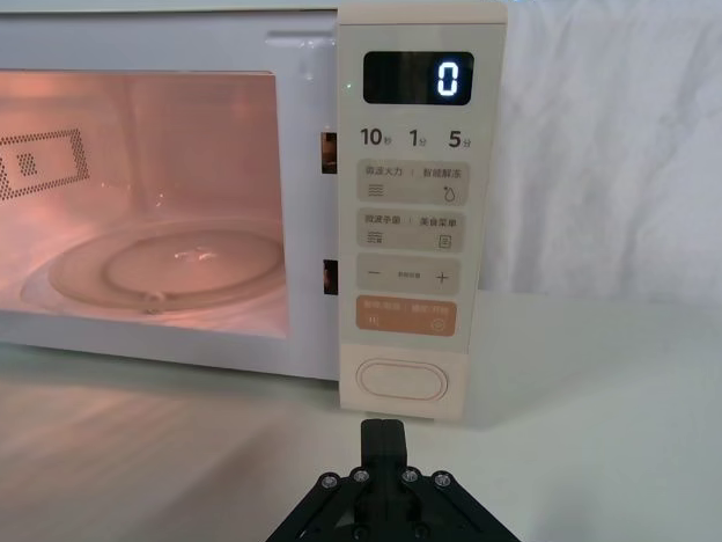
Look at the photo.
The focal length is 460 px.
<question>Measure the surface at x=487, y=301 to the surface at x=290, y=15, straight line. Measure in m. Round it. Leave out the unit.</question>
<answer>0.35</answer>
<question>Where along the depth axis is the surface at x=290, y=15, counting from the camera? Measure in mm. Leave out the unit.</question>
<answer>220</answer>
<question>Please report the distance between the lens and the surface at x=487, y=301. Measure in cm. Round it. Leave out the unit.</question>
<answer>49</answer>
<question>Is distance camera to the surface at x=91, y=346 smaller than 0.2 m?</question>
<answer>no</answer>
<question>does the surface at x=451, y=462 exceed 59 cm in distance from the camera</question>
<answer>no</answer>
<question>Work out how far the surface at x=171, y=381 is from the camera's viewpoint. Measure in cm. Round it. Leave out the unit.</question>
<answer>35</answer>
